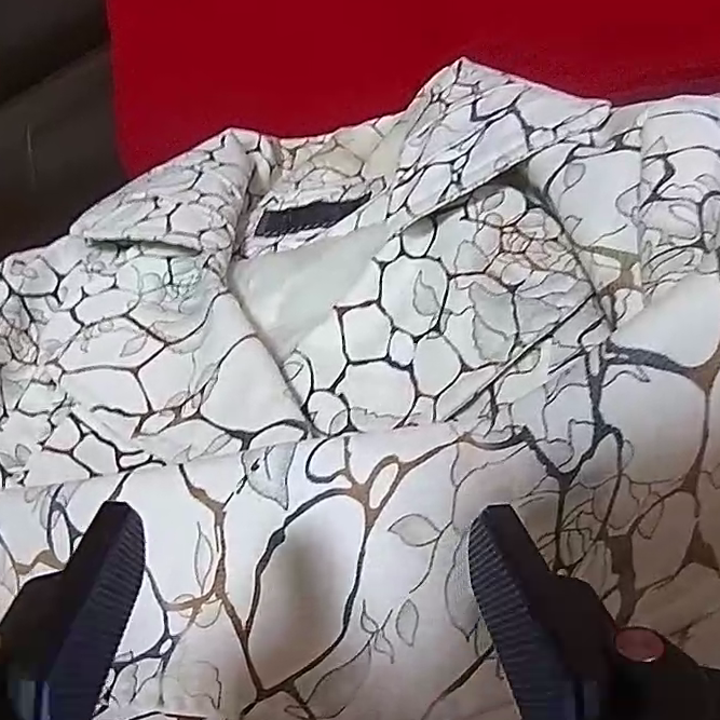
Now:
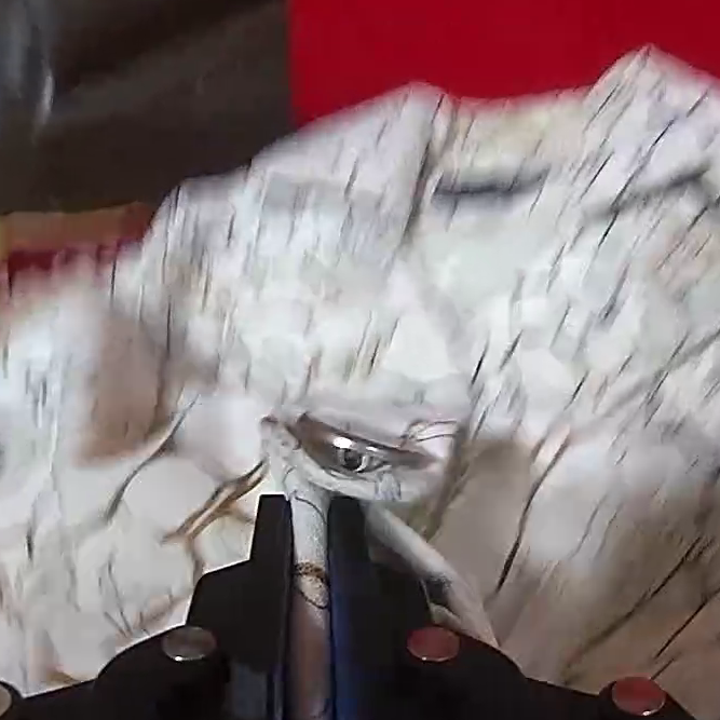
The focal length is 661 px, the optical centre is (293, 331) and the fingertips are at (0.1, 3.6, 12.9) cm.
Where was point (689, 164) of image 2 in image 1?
[509, 161]
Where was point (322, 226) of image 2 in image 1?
[146, 270]
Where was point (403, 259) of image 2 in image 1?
[228, 294]
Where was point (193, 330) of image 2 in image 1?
[25, 400]
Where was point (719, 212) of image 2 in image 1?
[544, 205]
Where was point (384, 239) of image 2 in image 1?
[209, 275]
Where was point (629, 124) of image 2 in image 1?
[448, 129]
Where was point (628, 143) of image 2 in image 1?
[447, 147]
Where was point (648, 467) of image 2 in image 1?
[492, 487]
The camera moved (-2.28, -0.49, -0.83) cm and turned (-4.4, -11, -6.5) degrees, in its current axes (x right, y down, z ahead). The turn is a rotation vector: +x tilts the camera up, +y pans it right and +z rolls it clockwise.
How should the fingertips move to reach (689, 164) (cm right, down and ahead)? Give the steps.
Match in image 1: (509, 161)
Lens distortion: too large to triangulate
Depth: about 24.1 cm
Right of the camera: about 17.0 cm
Down from the camera: about -7.2 cm
Offset = (right, down, depth) - fingertips = (17.0, -7.2, 24.1) - (0.1, 3.6, 12.9) = (16.9, -10.8, 11.2) cm
Between the fingers? no
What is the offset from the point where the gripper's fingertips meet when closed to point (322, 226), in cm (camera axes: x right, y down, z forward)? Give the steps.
Match in image 1: (146, 270)
Lens distortion: too large to triangulate
Depth: about 35.7 cm
Right of the camera = (x - centre x) * depth / focal length = (322 - 293) * 35.7 / 661 = 1.6 cm
Down from the camera = (y - centre y) * depth / focal length = (226 - 331) * 35.7 / 661 = -5.7 cm
Offset = (right, down, depth) - fingertips = (1.6, -5.7, 35.7) - (0.1, 3.6, 12.9) = (1.5, -9.3, 22.8) cm
Between the fingers? no
